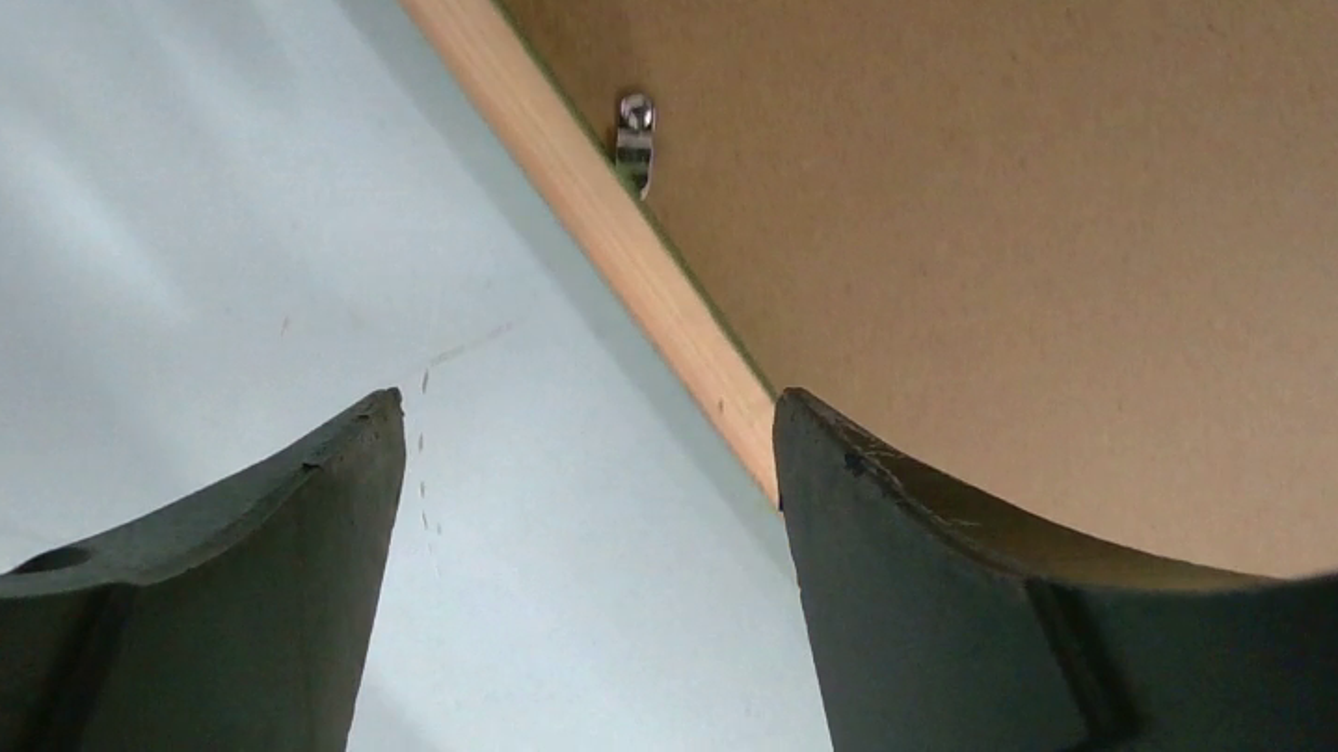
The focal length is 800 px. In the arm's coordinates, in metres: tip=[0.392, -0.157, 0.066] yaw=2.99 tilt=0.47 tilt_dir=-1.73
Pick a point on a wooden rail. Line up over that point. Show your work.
Wooden rail: pixel (546, 138)
Spot straight below the gripper: (588, 294)
Gap right in the image ≈ -0.008 m
Gap up in the image ≈ 0.042 m
Image right, in the arm's axes = (cos(yaw), sin(yaw)) = (cos(2.99), sin(2.99)) = (-0.989, 0.151)
Image up, in the arm's axes = (-sin(yaw), cos(yaw)) = (-0.151, -0.989)
Move = gap right × image right + gap up × image up = -0.008 × (-0.989, 0.151) + 0.042 × (-0.151, -0.989) = (0.002, -0.043) m
Goal = tip + move = (0.392, -0.157) + (0.002, -0.043) = (0.394, -0.200) m
Length of the move = √(0.002² + (-0.043)²) = 0.043 m
Lined up to begin with (within 0.02 m)? 0.043 ≥ 0.02, so no
